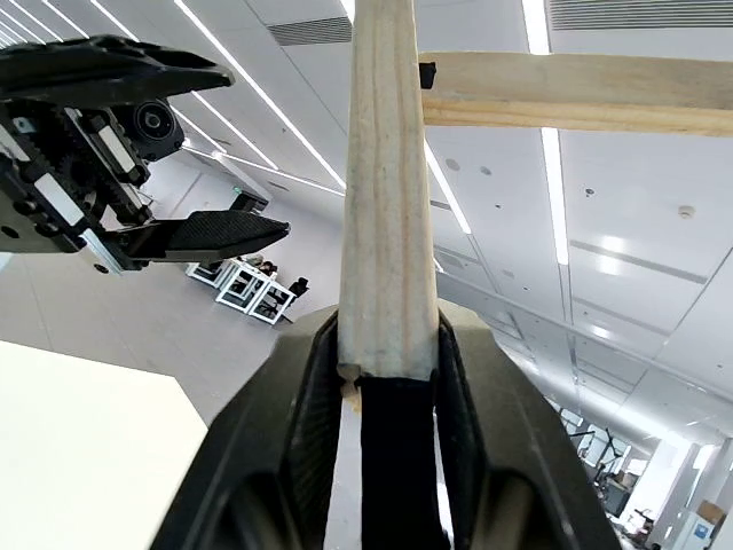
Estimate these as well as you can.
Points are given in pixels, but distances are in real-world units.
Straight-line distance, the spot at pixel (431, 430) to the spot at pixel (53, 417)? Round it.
60 centimeters.
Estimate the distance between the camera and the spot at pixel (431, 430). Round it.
7 centimeters.
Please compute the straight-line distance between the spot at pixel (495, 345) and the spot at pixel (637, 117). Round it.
14 centimeters.
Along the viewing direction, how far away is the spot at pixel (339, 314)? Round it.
8 centimeters.
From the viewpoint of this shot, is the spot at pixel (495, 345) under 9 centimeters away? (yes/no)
Yes.
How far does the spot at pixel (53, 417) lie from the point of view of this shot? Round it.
45 centimeters.
